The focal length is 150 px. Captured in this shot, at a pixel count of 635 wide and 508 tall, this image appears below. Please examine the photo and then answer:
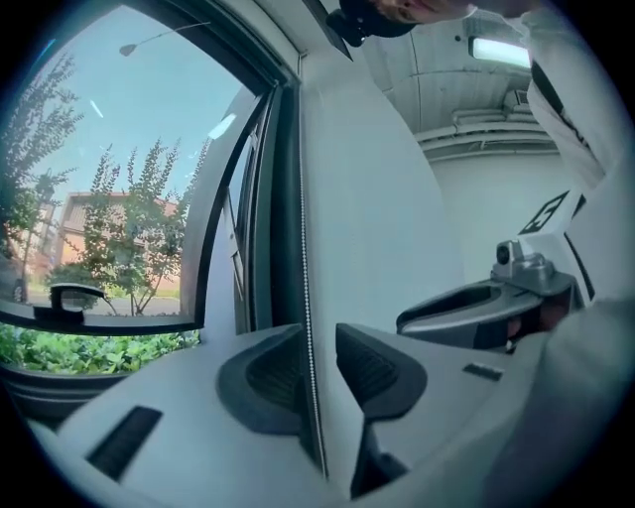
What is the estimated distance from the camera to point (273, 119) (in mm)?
298

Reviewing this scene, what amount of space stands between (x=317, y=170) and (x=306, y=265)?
0.645 ft

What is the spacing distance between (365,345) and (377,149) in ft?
0.970

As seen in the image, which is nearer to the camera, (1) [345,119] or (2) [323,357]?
(2) [323,357]

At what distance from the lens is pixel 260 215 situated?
22.9 cm

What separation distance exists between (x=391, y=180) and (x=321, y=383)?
358 mm

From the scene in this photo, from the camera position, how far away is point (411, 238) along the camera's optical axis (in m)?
0.185

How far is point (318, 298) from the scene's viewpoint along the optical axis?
0.785 feet

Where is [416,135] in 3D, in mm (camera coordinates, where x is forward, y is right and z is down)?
(1194, 1053, -1259)

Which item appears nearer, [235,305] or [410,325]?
[410,325]

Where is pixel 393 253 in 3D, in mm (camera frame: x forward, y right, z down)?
(195, 104, 2)

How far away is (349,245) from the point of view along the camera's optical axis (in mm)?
229

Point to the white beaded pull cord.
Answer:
[307,298]

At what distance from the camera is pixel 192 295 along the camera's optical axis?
0.947 feet

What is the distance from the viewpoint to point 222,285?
32.8 cm

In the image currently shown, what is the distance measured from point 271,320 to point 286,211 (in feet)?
0.601

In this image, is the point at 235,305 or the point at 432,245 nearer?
the point at 432,245

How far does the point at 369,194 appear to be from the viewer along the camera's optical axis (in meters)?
0.225
